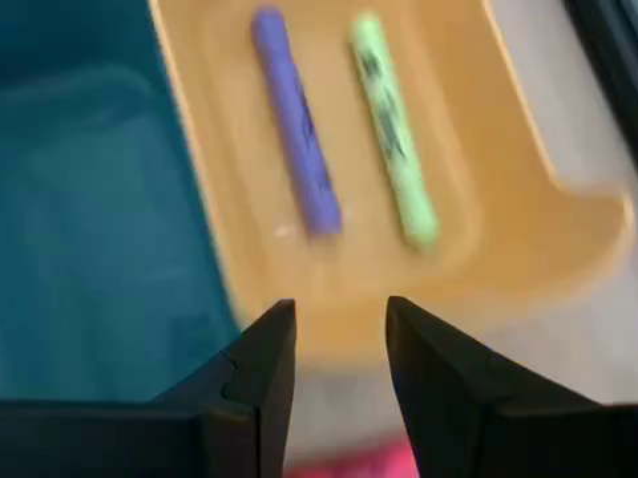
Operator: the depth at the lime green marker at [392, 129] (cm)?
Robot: 22.1 cm
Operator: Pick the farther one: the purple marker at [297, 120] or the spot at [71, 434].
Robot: The purple marker at [297, 120]
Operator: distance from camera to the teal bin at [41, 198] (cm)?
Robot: 20.6 cm
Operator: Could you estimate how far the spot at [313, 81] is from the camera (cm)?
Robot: 22.8 cm
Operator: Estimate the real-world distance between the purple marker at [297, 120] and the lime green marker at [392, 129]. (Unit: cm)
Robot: 4.9 cm
